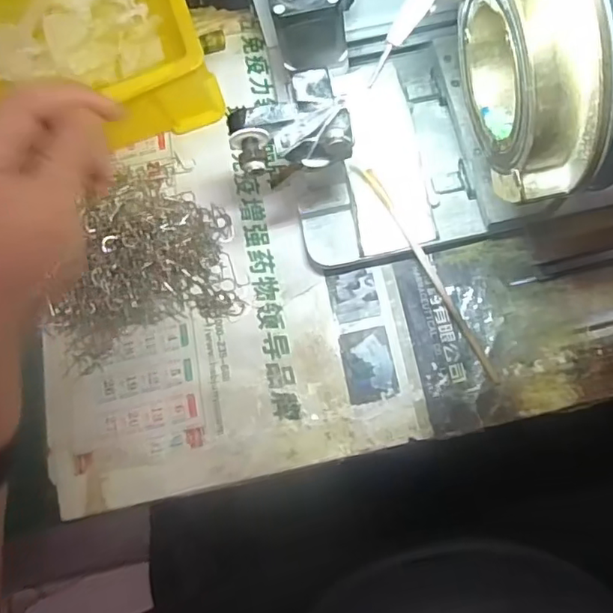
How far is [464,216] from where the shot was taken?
355mm

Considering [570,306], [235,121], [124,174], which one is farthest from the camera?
[124,174]

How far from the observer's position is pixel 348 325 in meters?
0.370

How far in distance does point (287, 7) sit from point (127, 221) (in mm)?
184

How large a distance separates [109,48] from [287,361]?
0.258 metres

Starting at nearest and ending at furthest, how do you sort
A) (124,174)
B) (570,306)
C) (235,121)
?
1. (235,121)
2. (570,306)
3. (124,174)

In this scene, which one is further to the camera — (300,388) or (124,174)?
(124,174)

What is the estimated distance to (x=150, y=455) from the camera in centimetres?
37.1

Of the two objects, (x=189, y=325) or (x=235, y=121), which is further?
(x=189, y=325)

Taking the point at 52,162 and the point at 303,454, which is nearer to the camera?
the point at 52,162

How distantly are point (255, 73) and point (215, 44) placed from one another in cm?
4.2

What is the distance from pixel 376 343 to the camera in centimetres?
36.6

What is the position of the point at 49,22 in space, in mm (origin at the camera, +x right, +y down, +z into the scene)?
(-187, -208, 400)

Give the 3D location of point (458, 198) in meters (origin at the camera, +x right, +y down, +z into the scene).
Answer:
(0.100, -0.072, 0.356)

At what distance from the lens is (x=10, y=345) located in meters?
0.313

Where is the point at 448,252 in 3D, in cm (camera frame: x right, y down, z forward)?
(9.7, -3.7, 37.1)

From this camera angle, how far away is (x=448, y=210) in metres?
0.355

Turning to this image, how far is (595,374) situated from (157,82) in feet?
1.073

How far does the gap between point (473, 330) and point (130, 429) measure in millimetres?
226

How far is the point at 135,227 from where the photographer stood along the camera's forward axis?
0.394m

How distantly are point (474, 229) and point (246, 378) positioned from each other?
6.95 inches

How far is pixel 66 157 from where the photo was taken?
0.901 feet

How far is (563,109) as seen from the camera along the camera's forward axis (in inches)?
7.96
